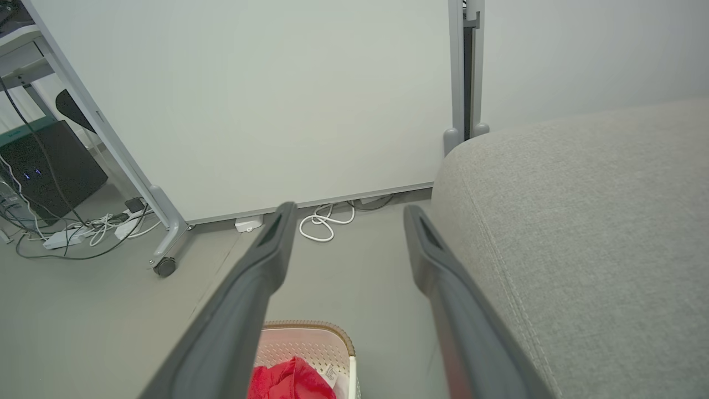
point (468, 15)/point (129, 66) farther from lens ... Point (129, 66).
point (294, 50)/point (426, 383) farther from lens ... Point (294, 50).
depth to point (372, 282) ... 676 millimetres.
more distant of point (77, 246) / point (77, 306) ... Point (77, 246).
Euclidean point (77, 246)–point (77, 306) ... 489 millimetres.
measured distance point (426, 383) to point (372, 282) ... 248 millimetres.
